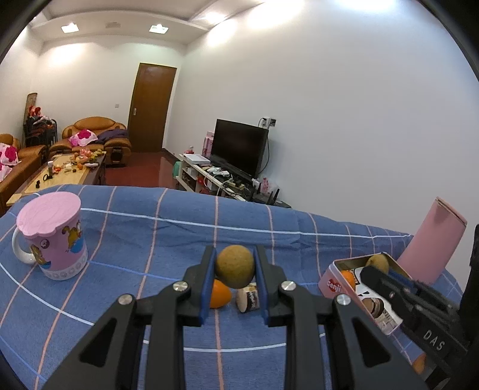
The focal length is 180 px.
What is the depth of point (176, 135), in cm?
335.9
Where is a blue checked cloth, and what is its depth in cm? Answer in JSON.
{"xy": [143, 236], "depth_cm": 24.5}
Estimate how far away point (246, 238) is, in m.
0.274
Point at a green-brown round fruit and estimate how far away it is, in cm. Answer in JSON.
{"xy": [235, 262], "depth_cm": 10.3}
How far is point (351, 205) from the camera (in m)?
1.056
